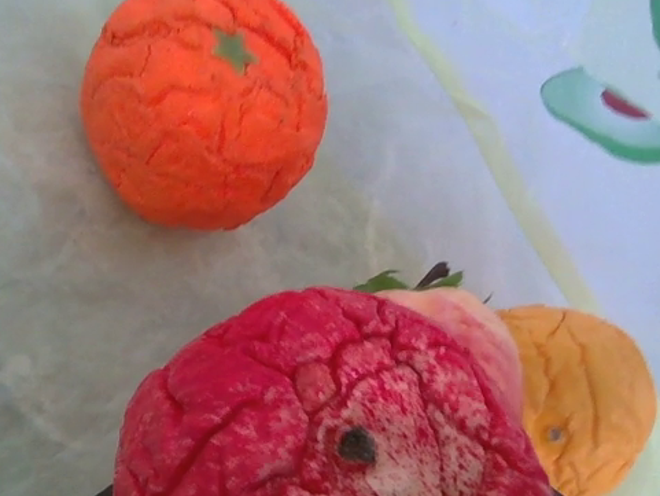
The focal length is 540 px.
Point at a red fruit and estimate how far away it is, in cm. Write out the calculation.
Location: (335, 458)
Edges: (117, 469), (542, 469)
Size in pixels = 542 - 117 = 425 px
Real size: about 6.0 cm
Distance from the camera = focal length * real size / size in pixels = 540 * 6.0 / 425 = 7.6 cm
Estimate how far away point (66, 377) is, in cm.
12.3
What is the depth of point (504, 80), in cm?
32.2
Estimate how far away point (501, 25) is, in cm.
34.3
